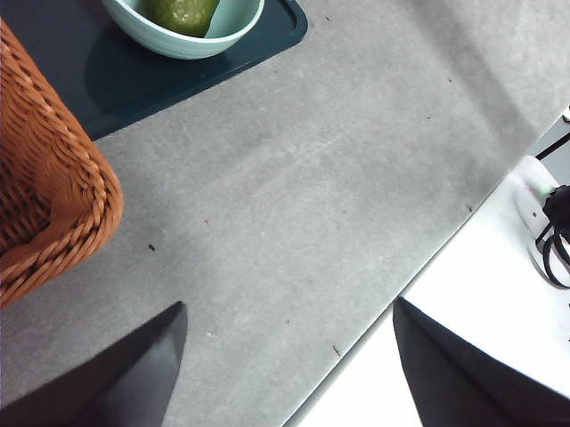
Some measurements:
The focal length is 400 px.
Question: Report the depth value at the bowl at column 191, row 45. Answer in inches. No need to be exact. Number only.
Answer: 11

Question: I need the actual distance from the spot at pixel column 2, row 165 to the white power strip at column 543, row 190, not the on-screen one. Answer in inches. No need to be exact. Number only.
Answer: 21

Question: The white power strip at column 543, row 190 is less than 40in from camera, true? (yes/no)
Answer: Yes.

Question: I'd like the distance from the camera to the avocado at column 183, row 13. Answer in inches. No need to be exact. Number only.
Answer: 12

